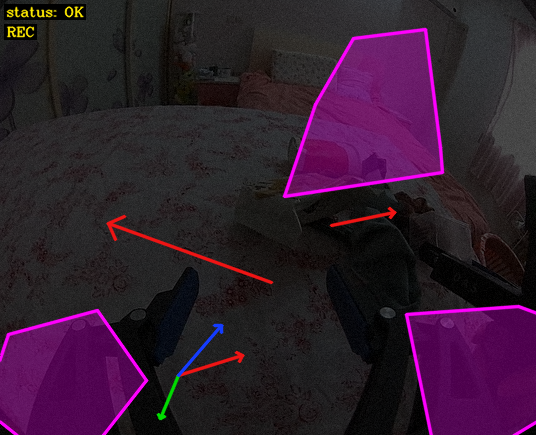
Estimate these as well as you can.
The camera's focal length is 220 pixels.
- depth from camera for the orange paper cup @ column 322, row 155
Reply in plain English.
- 0.250 meters, roughly.
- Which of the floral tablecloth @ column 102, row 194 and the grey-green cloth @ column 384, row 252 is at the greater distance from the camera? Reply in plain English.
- That would be the floral tablecloth.
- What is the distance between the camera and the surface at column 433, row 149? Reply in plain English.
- It's 2.403 meters away.
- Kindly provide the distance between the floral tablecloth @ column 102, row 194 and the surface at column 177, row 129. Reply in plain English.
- Approximately 0.178 meters.
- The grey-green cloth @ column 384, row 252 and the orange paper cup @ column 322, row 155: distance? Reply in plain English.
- Estimated: 0.137 meters.
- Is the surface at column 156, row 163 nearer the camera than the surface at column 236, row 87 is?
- Yes.
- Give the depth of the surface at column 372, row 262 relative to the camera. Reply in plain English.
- It's 0.170 meters away.
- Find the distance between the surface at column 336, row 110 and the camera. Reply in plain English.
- About 1.479 meters.
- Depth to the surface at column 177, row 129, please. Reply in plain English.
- Approximately 0.325 meters.
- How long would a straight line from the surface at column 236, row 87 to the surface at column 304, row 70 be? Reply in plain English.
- 0.667 meters or so.
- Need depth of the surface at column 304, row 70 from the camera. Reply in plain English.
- About 1.760 meters.
